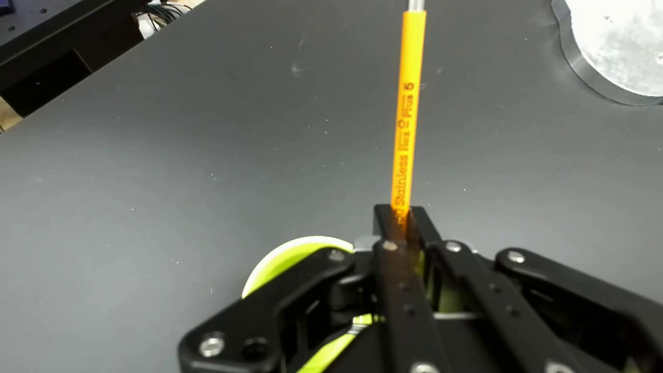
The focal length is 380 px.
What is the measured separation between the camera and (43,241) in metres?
0.29

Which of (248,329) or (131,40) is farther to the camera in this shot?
(131,40)

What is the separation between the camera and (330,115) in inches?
14.15

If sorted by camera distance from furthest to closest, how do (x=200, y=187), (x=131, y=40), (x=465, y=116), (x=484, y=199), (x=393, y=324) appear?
(x=131, y=40) > (x=465, y=116) > (x=484, y=199) > (x=200, y=187) > (x=393, y=324)

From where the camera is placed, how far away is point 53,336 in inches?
10.72

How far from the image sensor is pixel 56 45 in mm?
350

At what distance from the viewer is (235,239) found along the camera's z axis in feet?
1.02

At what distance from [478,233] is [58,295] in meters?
0.34

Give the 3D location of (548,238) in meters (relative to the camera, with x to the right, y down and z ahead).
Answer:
(0.195, 0.045, 0.345)

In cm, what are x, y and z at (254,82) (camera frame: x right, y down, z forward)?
(-7.5, -10.1, 36.1)

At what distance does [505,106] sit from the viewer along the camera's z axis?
15.29 inches

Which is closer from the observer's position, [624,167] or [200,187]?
[200,187]

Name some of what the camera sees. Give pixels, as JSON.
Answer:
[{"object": "mug", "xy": [305, 251]}]

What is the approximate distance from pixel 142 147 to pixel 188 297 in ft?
0.44

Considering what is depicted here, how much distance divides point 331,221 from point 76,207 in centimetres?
20.5

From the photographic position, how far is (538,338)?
78mm

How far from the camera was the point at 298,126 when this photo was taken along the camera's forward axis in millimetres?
351

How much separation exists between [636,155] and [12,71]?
0.60 meters
